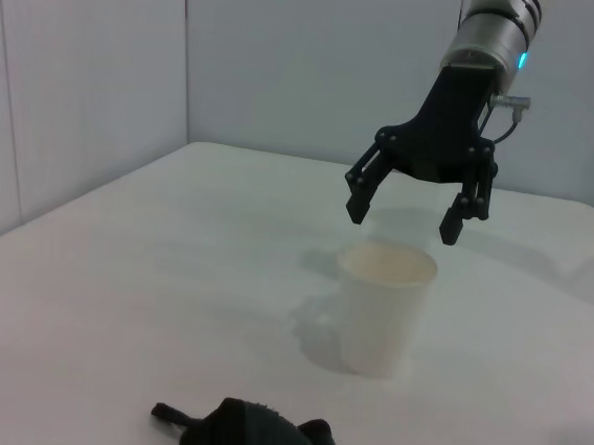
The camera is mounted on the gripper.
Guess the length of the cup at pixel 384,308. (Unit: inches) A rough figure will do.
4
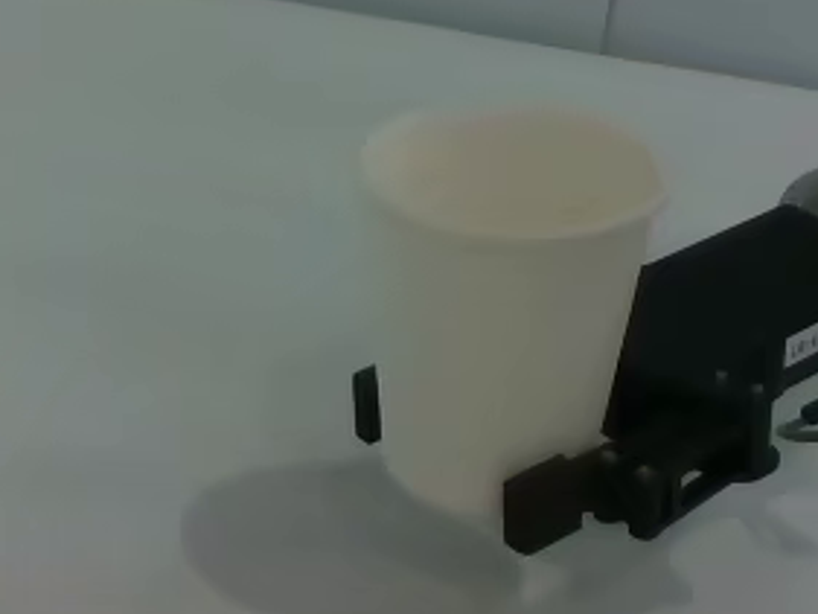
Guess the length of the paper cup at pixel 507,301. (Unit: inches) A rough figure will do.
3
